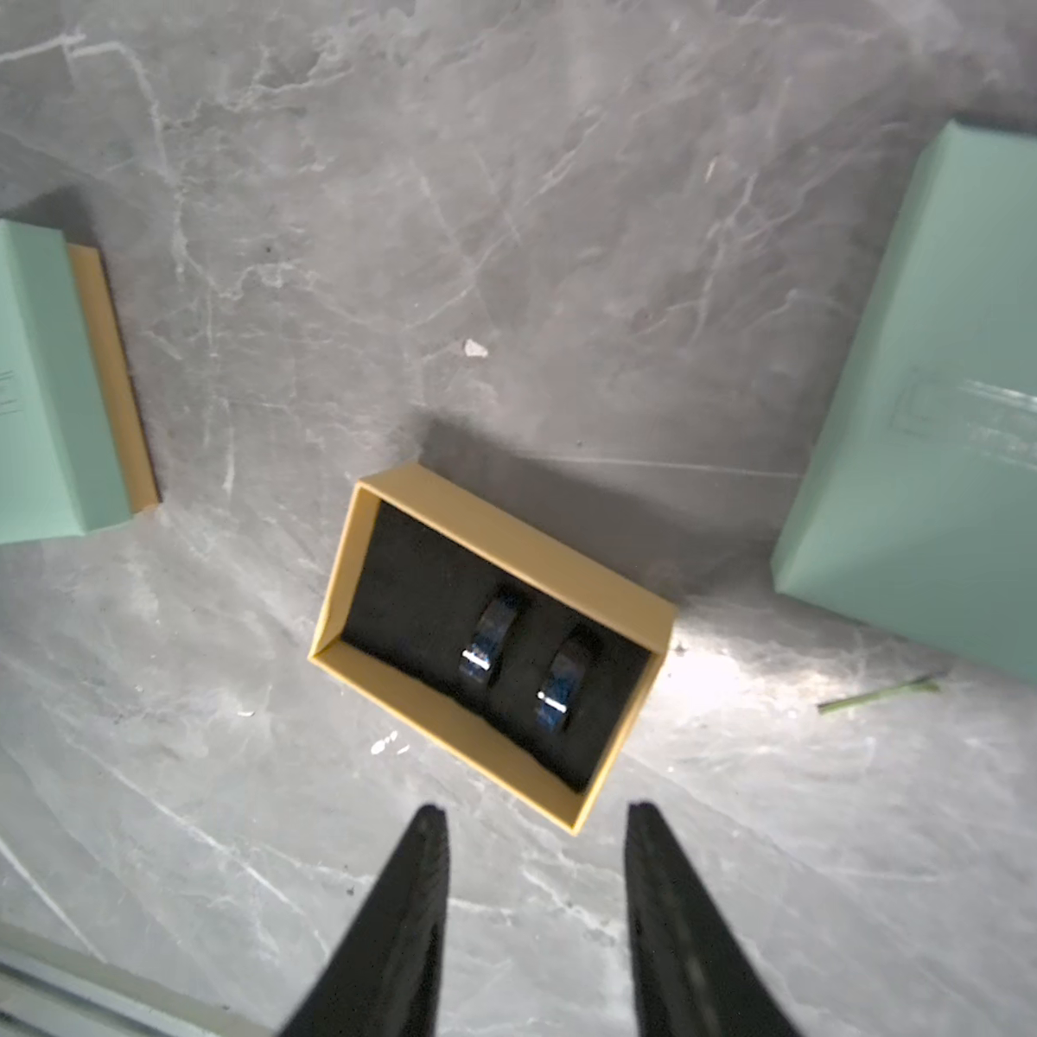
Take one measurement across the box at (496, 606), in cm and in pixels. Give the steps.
Actual size ≈ 5.5 cm
Endpoints: (426, 735), (539, 529)
Apparent size = sqrt((539 - 426)^2 + (735 - 529)^2) = 235 px
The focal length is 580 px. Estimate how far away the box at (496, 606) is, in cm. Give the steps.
Depth = focal length * actual size / apparent size = 580 * 5.5 / 235 = 13.6 cm
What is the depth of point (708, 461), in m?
0.129
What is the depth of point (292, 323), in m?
0.159
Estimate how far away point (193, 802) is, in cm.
21.5
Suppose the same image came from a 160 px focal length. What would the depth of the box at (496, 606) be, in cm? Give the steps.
Depth = focal length * actual size / apparent size = 160 * 5.5 / 235 = 3.7 cm
